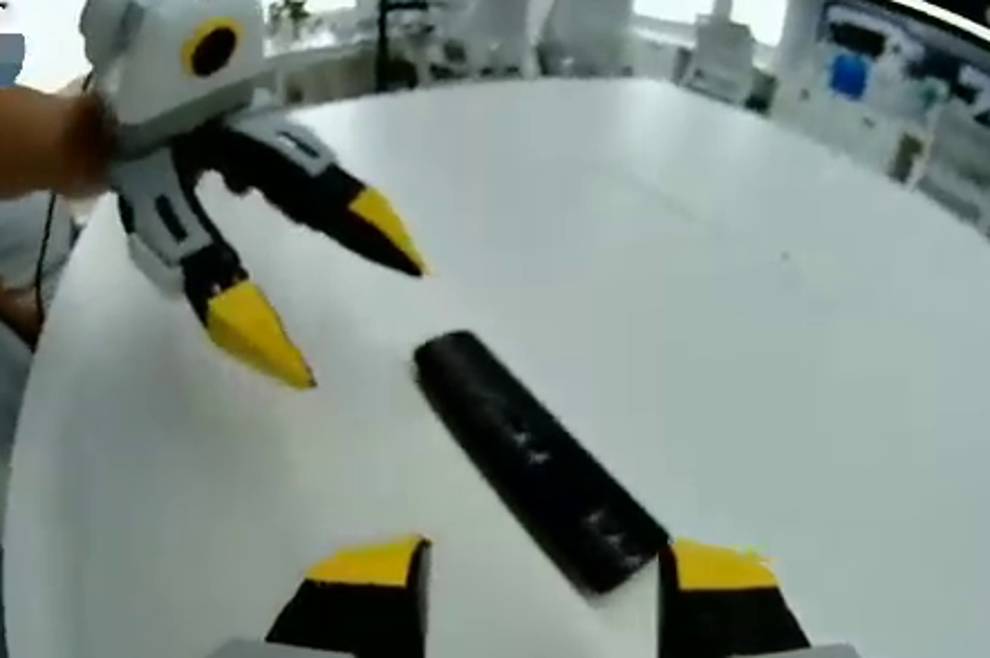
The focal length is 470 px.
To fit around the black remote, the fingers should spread 4 cm.
